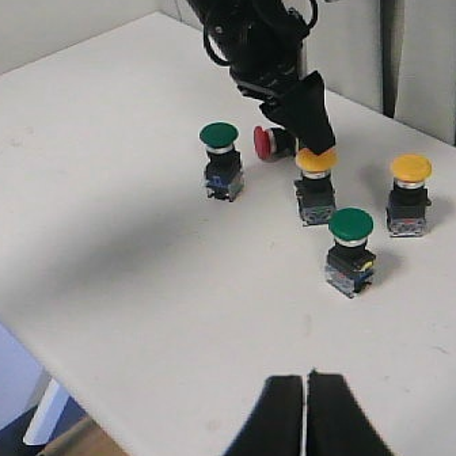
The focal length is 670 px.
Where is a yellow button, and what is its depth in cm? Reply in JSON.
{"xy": [410, 168], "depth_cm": 61.9}
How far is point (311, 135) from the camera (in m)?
0.57
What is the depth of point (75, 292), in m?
0.62
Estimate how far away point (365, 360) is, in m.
0.56
